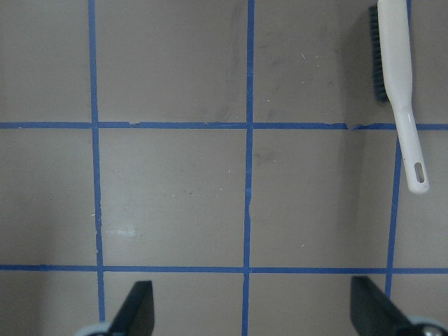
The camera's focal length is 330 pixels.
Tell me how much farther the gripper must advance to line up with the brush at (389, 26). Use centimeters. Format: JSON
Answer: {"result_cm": 30.8}
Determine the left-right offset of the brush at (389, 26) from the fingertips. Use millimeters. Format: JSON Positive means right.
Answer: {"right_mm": 209}
